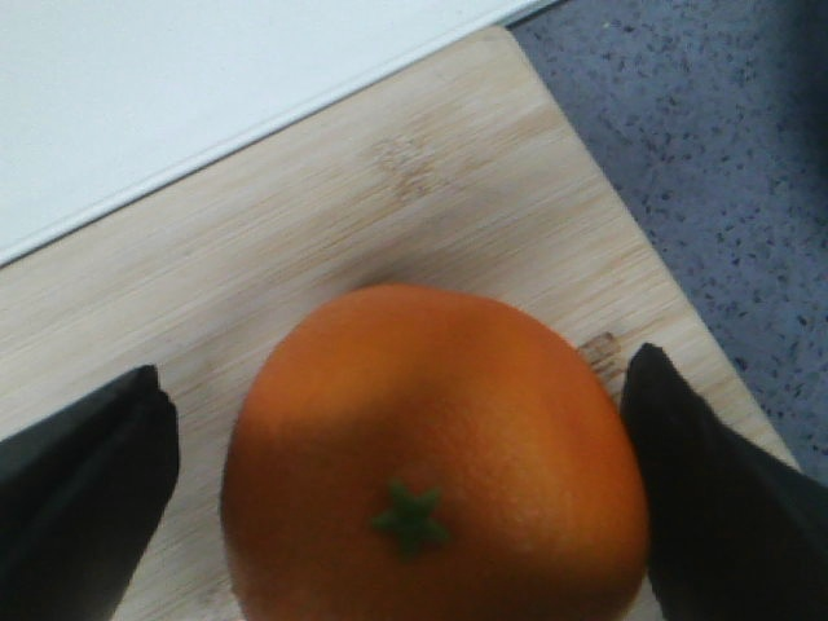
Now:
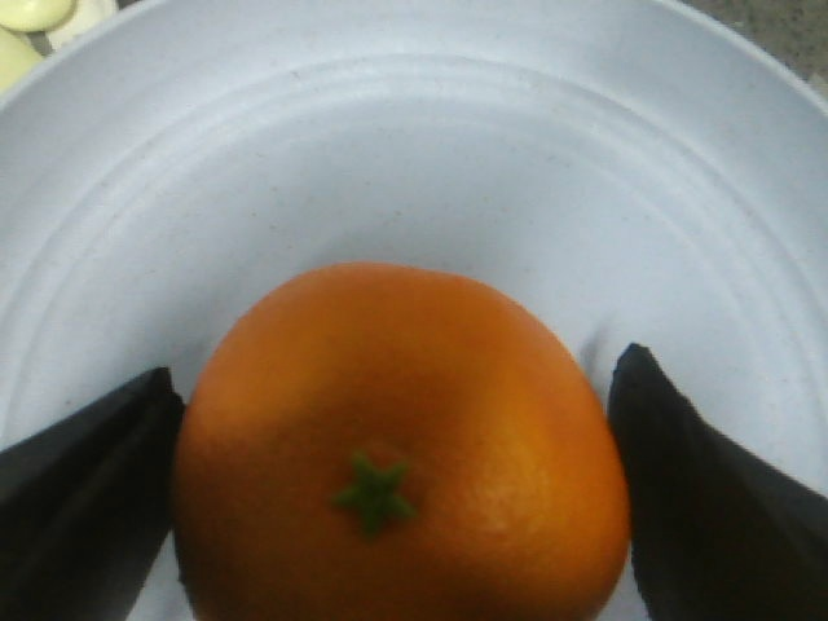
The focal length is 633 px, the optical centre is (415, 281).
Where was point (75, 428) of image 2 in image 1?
on the gripper
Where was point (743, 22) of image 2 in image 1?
out of view
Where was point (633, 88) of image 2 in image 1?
out of view
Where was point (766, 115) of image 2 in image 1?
out of view
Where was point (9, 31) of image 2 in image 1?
out of view
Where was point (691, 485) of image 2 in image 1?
on the gripper
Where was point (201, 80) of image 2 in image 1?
out of view
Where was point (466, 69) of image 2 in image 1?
out of view
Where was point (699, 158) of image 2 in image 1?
out of view
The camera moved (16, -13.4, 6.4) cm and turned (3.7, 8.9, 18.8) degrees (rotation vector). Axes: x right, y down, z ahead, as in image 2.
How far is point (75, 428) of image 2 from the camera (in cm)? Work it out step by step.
Match in image 1: it moves with the camera, so can't triangulate
Estimated depth ≈ 7.7 cm
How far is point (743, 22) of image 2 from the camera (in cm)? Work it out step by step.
Match in image 1: out of view, so can't triangulate
Estimated depth ≈ 17.9 cm
